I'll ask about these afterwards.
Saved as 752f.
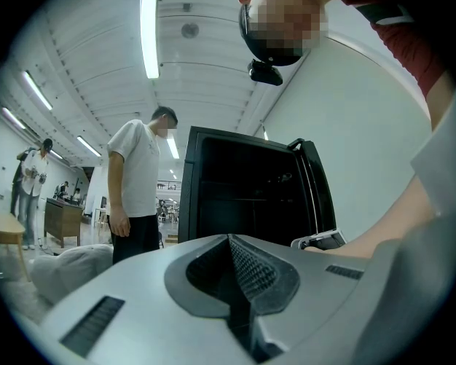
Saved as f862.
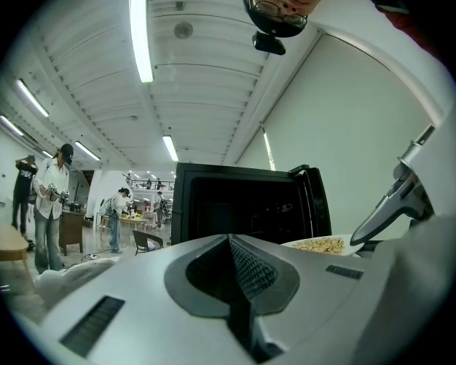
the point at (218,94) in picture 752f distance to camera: 6.7 feet.
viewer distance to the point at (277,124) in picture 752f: 6.4 feet.
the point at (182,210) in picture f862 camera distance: 0.7 feet.
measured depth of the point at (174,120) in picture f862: 8.1 feet.
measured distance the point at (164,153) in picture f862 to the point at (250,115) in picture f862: 11.1 feet.
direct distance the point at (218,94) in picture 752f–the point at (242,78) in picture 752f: 2.1 feet.
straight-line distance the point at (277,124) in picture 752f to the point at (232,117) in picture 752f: 4.3 feet.
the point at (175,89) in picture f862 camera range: 5.5 feet.
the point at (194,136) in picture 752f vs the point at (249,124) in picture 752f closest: The point at (194,136) in picture 752f.
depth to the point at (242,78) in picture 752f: 5.6 feet.
